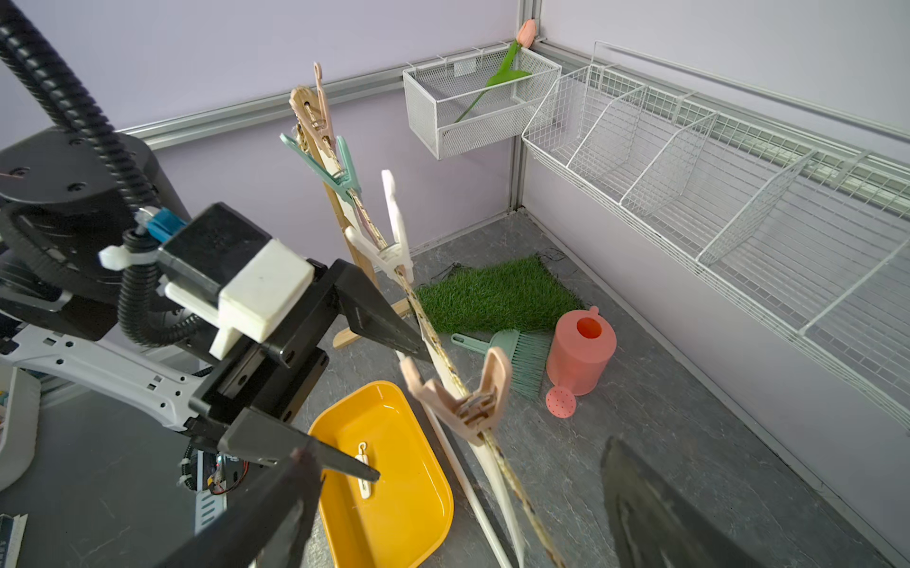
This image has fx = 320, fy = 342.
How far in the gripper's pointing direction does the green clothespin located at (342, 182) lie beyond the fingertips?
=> 21 centimeters.
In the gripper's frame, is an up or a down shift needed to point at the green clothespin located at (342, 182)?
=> Up.
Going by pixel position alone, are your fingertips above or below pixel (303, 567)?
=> Above.
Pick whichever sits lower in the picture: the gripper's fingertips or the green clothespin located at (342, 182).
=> The gripper's fingertips.
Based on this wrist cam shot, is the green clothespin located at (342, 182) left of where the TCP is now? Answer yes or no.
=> Yes.
